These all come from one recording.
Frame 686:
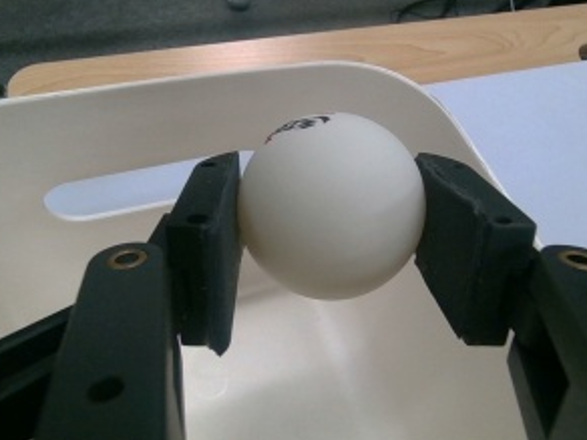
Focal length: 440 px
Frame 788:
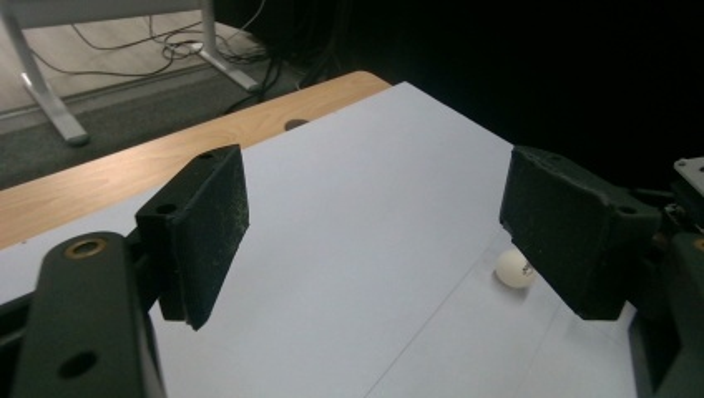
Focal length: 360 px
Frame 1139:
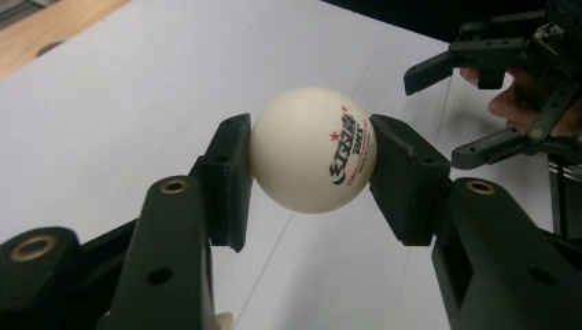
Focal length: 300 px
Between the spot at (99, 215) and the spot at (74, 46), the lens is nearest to the spot at (99, 215).
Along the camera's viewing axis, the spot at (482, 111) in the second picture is 1327 mm out.
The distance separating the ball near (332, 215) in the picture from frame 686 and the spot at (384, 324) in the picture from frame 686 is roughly 141 mm.
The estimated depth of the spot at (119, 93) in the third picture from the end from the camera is 128 mm.
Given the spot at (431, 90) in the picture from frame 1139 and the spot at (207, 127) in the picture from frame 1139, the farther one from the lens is the spot at (431, 90) in the picture from frame 1139.
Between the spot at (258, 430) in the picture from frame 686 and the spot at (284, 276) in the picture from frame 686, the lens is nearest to the spot at (284, 276) in the picture from frame 686.
